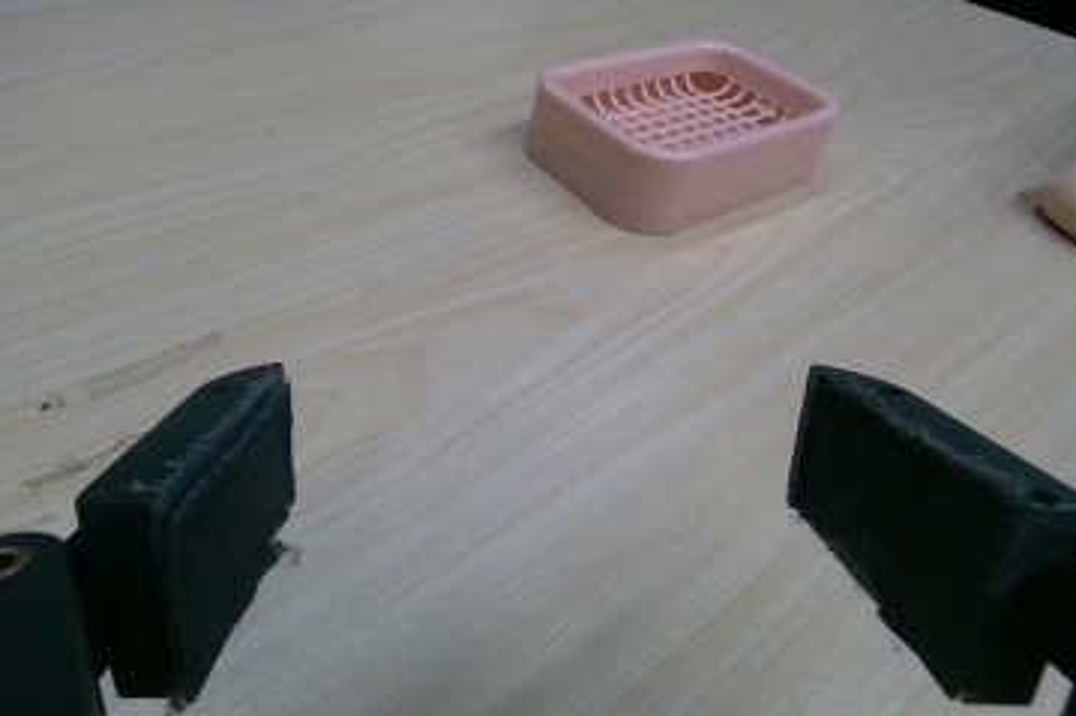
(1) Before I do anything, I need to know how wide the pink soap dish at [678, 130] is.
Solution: 130 millimeters
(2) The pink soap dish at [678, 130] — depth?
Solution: 287 millimeters
